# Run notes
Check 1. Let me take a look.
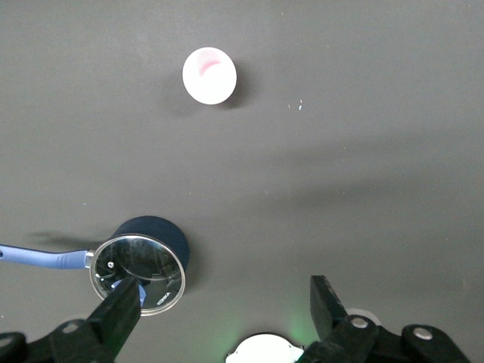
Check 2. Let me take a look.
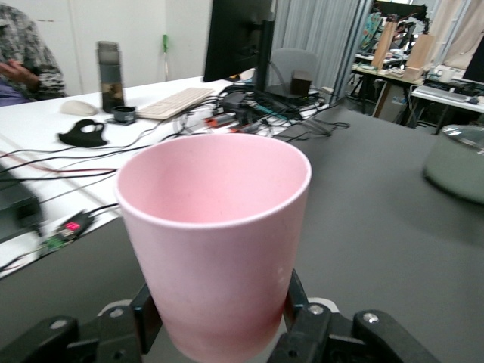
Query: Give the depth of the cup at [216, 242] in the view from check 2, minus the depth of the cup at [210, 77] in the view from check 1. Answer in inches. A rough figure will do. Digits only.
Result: -15
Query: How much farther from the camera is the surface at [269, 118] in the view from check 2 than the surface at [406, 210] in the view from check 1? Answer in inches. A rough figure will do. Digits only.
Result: 19
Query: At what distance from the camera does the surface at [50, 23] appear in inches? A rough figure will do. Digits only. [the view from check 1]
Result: 18
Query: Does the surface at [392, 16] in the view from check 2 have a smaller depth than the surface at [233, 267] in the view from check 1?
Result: No
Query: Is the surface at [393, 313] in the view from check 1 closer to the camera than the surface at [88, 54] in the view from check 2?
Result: Yes
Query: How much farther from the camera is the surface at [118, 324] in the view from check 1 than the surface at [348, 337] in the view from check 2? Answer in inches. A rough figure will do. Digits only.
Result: 1
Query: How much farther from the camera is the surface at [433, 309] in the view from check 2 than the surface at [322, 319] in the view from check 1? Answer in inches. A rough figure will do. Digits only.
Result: 12
